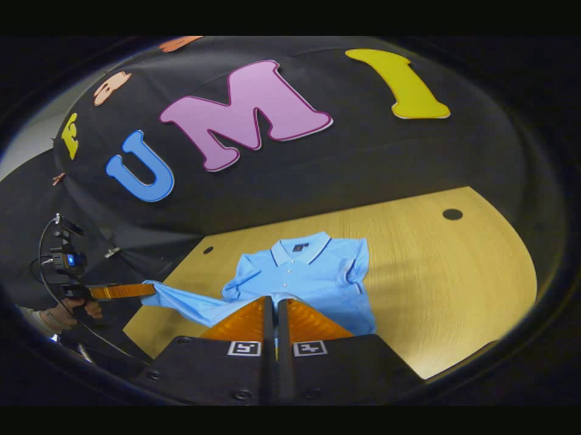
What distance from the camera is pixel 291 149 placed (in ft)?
1.420

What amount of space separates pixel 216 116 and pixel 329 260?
1.596 ft

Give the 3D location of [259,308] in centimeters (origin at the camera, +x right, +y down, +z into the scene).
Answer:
(-2.1, 7.4, 11.5)

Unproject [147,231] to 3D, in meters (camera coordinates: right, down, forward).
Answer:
(-0.698, 0.059, 0.688)

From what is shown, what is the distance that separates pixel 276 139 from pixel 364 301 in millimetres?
443

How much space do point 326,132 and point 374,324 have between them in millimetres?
461

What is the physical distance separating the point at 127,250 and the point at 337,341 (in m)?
1.053

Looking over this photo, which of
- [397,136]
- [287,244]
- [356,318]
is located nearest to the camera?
[356,318]

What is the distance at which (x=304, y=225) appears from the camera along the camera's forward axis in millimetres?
609

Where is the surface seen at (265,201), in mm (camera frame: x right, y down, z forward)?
(-78, -59, 588)

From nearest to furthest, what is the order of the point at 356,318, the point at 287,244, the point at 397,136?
1. the point at 356,318
2. the point at 397,136
3. the point at 287,244

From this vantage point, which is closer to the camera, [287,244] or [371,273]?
[371,273]

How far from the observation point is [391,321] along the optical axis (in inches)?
8.67

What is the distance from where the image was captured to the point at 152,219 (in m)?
0.671

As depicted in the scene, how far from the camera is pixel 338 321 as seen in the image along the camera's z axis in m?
0.264

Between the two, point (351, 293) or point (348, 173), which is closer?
point (351, 293)

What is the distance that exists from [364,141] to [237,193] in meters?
0.418

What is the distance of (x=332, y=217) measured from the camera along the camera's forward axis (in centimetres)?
59.0

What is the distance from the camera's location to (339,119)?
1.149 ft

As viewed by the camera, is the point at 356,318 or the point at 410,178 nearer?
the point at 356,318

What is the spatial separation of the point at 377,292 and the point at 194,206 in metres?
0.651

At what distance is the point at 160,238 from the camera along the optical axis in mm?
746

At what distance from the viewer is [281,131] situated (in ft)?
1.276
